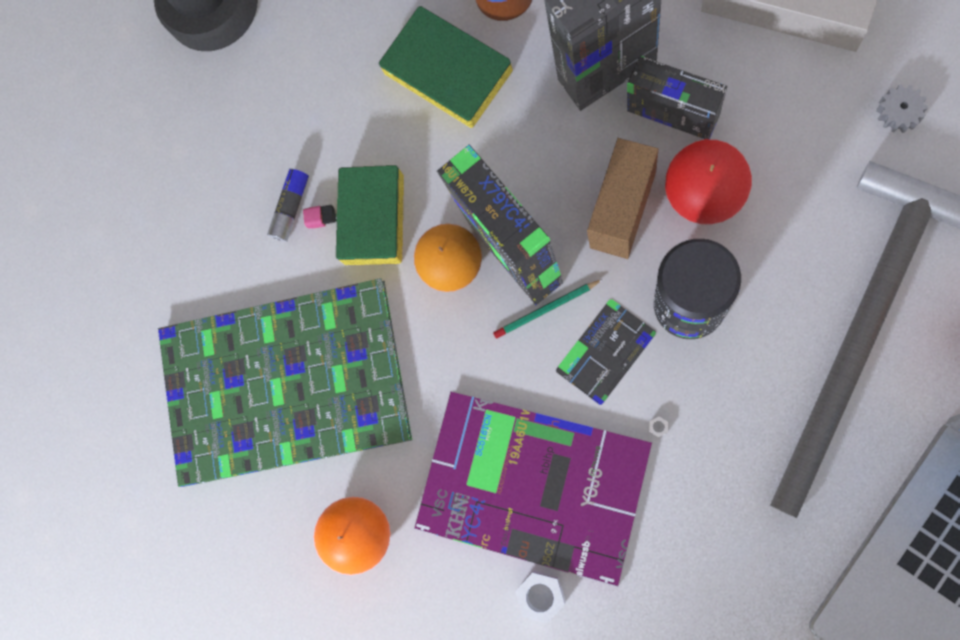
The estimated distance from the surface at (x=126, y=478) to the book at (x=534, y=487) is 401 mm.
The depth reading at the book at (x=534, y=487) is 866 mm.
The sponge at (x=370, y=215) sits 912 mm from the camera.
